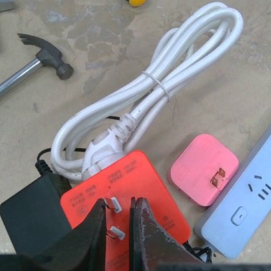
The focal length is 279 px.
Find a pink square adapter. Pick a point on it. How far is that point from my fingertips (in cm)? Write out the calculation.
Where the fingertips would meet: at (124, 202), depth ≈ 14.8 cm
Pink square adapter: at (204, 170), depth ≈ 27.8 cm
Ahead = object depth - fingertip depth = 27.8 - 14.8 = 13.0 cm
Right of the fingertips ≈ 7.2 cm
Down from the fingertips ≈ -1.0 cm
Straight-line distance = sqrt(ahead^2 + right^2 + down^2) = sqrt(13.0^2 + 7.2^2 + (-1.0)^2) = 14.9 cm
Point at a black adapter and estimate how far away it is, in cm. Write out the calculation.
Location: (30, 211)
Edge pixels: (12, 244), (67, 180)
Size in pixels = sqrt((67 - 12)^2 + (244 - 180)^2) = 84 px
Actual size ≈ 5.1 cm
Depth = focal length * actual size / size in pixels = 279 * 5.1 / 84 = 16.9 cm
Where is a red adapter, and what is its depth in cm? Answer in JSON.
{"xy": [145, 186], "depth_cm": 15.5}
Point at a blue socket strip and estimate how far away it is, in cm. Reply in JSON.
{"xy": [262, 184], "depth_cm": 27.3}
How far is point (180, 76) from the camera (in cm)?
19.0
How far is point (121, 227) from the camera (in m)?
0.150
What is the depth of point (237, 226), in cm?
26.2
